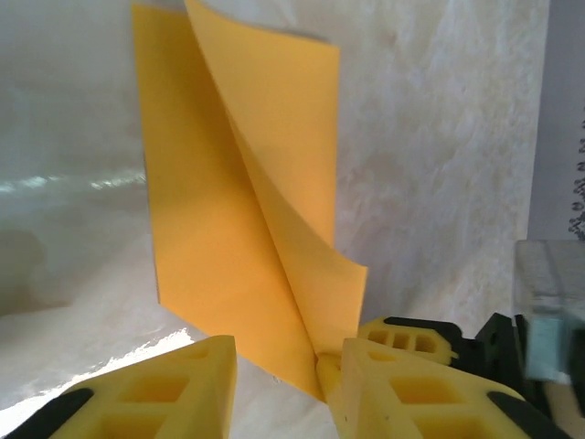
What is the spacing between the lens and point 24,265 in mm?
95

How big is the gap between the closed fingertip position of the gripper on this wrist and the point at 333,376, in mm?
74

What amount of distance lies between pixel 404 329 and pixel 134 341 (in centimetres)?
11.8

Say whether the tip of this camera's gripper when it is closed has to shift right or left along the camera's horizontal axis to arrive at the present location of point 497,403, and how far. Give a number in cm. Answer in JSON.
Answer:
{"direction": "right", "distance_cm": 3.4}

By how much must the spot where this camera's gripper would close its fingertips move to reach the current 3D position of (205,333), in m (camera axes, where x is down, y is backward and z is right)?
(0.008, -0.045, -0.032)

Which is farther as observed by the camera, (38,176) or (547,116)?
(547,116)

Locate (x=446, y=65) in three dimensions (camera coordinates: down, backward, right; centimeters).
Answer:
(-11.4, -25.8, 11.6)

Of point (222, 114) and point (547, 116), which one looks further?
point (547, 116)

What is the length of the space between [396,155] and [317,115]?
0.078 m

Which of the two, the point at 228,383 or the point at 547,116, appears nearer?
the point at 228,383

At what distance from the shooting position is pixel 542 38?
1.438 ft

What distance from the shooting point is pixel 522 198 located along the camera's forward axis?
46.4cm

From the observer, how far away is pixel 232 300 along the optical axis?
0.146 metres

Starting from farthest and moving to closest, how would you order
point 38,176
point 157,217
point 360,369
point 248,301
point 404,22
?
point 404,22, point 248,301, point 157,217, point 38,176, point 360,369

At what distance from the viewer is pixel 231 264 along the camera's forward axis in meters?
0.143

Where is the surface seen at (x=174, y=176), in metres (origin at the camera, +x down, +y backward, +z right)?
(-0.016, -0.121, -0.038)

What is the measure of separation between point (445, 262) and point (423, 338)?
0.524ft

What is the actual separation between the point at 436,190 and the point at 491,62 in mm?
149

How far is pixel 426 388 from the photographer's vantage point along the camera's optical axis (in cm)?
7.1

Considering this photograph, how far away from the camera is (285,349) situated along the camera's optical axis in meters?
0.171

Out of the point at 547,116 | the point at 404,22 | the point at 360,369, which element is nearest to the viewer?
the point at 360,369

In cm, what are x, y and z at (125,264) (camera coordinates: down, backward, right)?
(1.3, -11.4, -5.1)

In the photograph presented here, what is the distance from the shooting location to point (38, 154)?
94mm

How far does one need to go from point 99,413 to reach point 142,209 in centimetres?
7.0

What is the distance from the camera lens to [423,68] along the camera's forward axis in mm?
235

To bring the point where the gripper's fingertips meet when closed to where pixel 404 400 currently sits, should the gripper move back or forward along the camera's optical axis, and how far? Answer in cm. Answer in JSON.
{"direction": "back", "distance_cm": 2.3}

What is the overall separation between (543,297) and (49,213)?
140 millimetres
